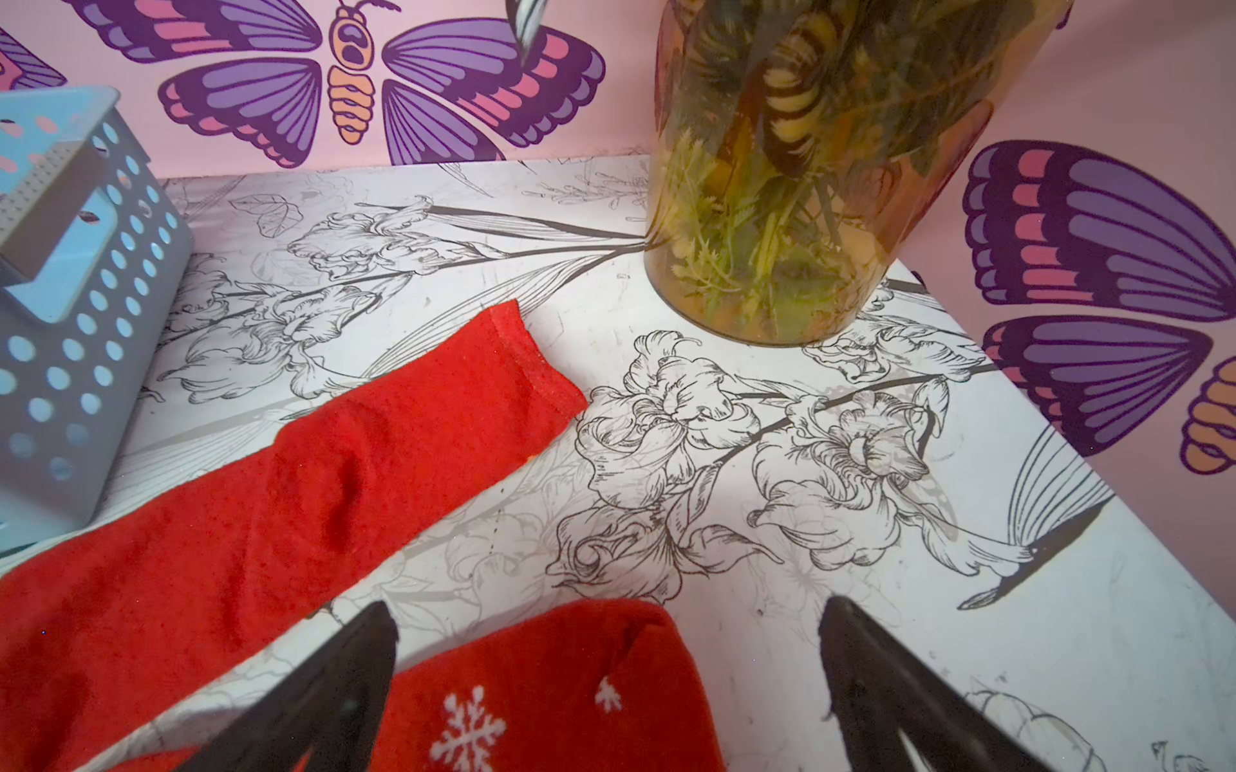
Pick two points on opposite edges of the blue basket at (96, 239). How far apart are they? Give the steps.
Real size ~ 19.3 cm
Endpoints: (96, 87), (96, 505)
Size in pixels = 505 - 87 = 418 px
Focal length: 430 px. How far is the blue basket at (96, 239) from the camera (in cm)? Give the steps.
Distance from the camera = focal length * real size / size in pixels = 430 * 19.3 / 418 = 19.9 cm
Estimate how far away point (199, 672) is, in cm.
14.4
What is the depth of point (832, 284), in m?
0.223
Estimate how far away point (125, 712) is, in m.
0.137
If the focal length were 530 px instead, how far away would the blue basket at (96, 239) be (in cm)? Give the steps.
Distance from the camera = focal length * real size / size in pixels = 530 * 19.3 / 418 = 24.5 cm
